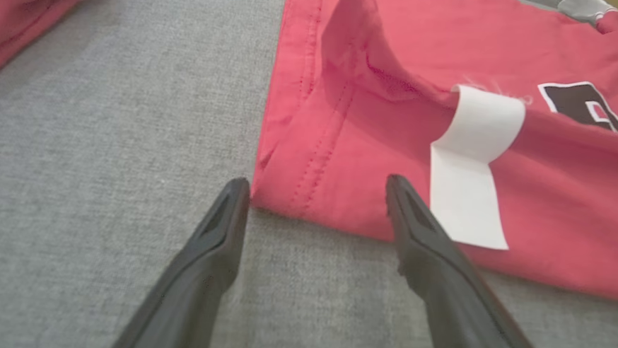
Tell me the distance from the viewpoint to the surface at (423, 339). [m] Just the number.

0.103

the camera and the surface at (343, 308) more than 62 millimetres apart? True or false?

true

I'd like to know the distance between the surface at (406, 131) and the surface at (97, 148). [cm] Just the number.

11.1

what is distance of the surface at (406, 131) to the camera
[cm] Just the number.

13.2

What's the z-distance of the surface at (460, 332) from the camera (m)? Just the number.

0.064

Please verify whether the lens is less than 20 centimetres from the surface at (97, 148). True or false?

true

